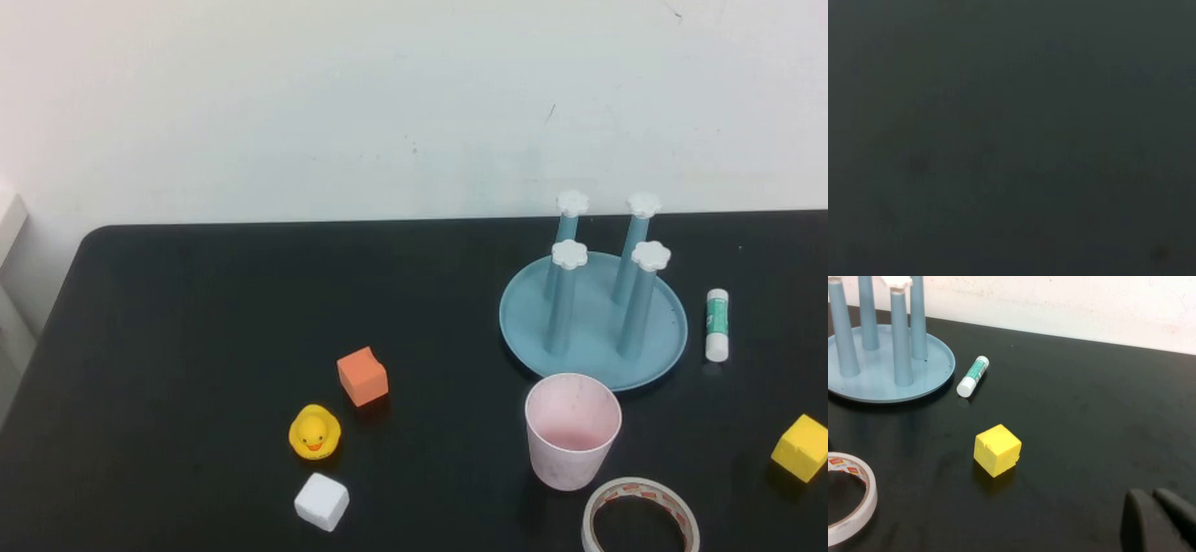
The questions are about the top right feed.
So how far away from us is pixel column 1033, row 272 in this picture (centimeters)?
42.9
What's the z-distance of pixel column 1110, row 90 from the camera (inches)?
21.9
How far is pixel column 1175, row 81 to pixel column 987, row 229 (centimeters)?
18.1
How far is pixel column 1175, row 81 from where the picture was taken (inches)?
21.9
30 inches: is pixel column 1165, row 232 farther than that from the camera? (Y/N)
N
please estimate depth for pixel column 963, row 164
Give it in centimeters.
50.6
